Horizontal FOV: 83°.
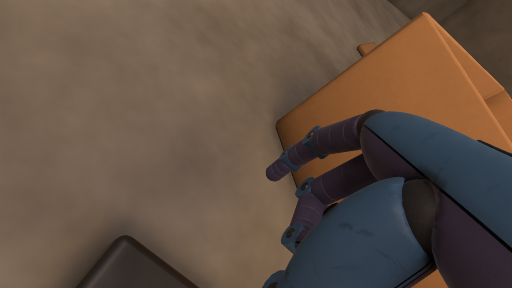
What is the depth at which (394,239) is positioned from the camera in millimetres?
76

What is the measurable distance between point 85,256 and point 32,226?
0.040 meters

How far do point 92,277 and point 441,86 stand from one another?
310 millimetres

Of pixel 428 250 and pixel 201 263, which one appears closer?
pixel 428 250

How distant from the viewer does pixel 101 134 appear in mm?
254

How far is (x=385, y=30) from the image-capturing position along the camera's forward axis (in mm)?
1198

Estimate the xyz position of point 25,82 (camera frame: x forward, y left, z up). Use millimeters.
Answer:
(235, 186, 50)

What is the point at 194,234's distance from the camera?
0.267 metres

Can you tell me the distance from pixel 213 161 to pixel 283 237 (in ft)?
0.582

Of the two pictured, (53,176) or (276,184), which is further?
(276,184)

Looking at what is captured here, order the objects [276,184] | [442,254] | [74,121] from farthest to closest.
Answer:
[276,184]
[74,121]
[442,254]

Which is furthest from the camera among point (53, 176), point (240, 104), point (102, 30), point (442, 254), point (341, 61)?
point (341, 61)

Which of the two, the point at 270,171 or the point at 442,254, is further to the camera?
the point at 270,171

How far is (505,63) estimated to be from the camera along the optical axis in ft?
5.474

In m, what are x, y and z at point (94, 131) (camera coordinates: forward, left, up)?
(0.252, 0.140, 0.011)

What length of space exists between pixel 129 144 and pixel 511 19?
2.213 m

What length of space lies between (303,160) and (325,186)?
3.6 centimetres

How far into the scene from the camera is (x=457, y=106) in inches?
9.94

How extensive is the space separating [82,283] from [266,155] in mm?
246

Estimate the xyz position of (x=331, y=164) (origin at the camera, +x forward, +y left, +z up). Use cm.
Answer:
(34.4, -8.9, -2.4)

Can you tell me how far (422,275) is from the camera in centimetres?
7.8

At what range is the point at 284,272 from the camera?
100 mm

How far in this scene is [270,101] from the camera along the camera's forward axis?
1.447 feet
